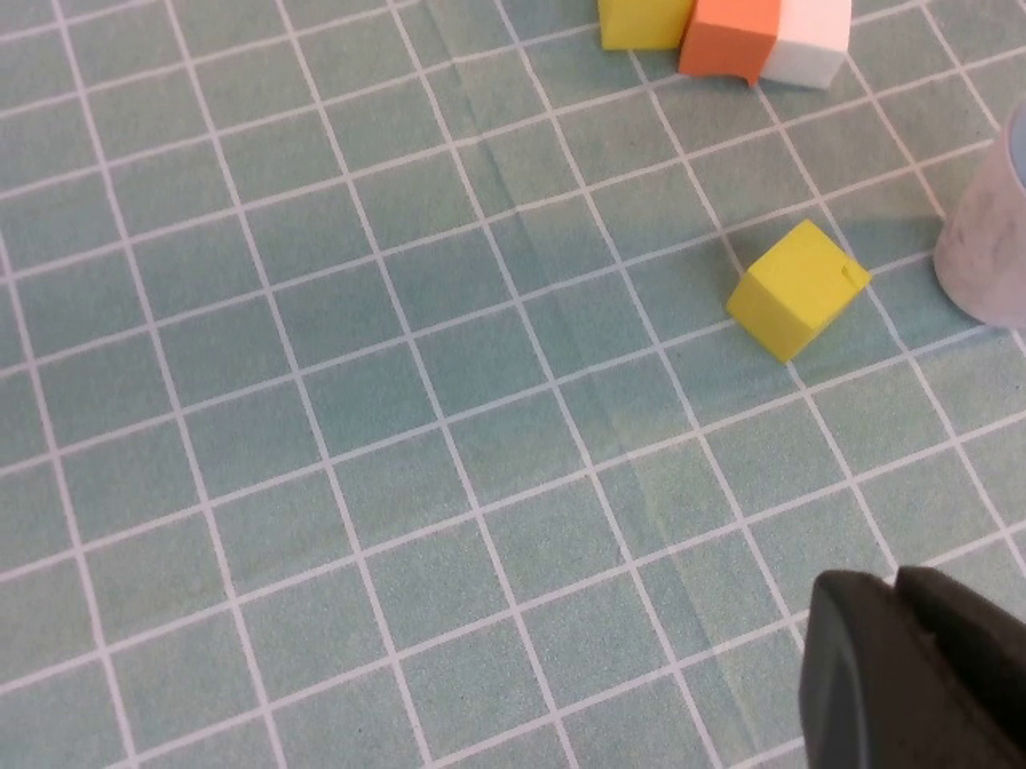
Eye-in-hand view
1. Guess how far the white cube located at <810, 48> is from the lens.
About 0.428 metres.
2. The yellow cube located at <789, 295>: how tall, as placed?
About 0.037 metres.
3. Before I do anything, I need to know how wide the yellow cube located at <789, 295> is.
About 0.046 metres.
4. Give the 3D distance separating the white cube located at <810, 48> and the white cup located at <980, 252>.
About 0.119 metres.
